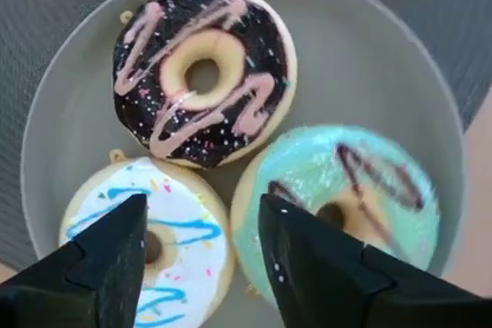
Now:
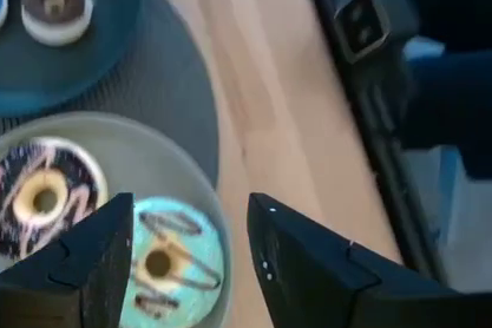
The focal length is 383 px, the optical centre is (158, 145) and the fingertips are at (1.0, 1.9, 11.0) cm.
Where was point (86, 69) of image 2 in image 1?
out of view
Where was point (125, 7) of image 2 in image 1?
out of view
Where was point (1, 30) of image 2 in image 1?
out of view
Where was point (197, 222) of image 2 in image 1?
[421, 191]
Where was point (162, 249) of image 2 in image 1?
[346, 205]
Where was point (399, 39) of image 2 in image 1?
out of view
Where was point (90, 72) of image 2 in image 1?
out of view
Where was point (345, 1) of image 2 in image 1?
out of view
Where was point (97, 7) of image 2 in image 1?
out of view
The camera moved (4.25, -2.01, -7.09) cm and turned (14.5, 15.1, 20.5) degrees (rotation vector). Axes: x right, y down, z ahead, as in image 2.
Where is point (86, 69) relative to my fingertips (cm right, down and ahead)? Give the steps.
In image 1: out of view, so can't triangulate
Depth ≈ 26.6 cm
Right of the camera = (x − centre x) × depth / focal length = (86 − 158) × 26.6 / 383 = -5.0 cm
Down from the camera = (y − centre y) × depth / focal length = (69 − 145) × 26.6 / 383 = -5.3 cm
From the fingertips = (right, down, depth) − fingertips = (-5.0, -5.3, 26.6) − (1.0, 1.9, 11.0) = (-6.0, -7.2, 15.6) cm
Between the fingers? no
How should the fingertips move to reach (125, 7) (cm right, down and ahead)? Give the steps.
In image 1: out of view, so can't triangulate
Depth ≈ 28.1 cm
Right of the camera = (x − centre x) × depth / focal length = (125 − 158) × 28.1 / 383 = -2.4 cm
Down from the camera = (y − centre y) × depth / focal length = (7 − 145) × 28.1 / 383 = -10.1 cm
From the fingertips = (right, down, depth) − fingertips = (-2.4, -10.1, 28.1) − (1.0, 1.9, 11.0) = (-3.4, -12.0, 17.1) cm
Between the fingers? no
